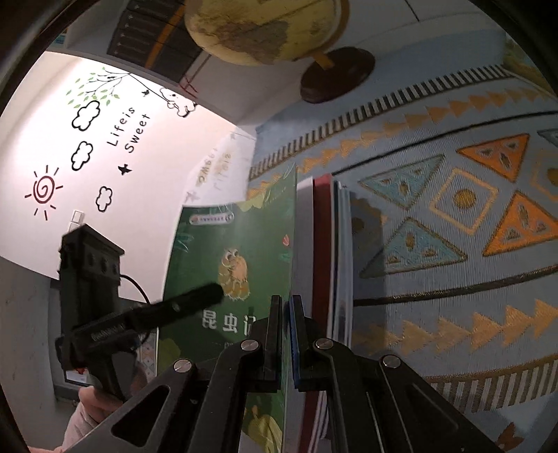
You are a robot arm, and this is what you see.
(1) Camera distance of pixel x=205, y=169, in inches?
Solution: 21.4 inches.
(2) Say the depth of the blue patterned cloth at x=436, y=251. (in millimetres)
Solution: 125 millimetres.
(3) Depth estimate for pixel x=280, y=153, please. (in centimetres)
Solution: 29.4 centimetres.
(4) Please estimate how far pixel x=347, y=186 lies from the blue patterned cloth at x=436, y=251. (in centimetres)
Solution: 10.6 centimetres.
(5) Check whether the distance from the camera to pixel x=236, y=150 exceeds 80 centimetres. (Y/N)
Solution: N.
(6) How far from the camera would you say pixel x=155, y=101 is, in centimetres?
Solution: 132.9 centimetres.
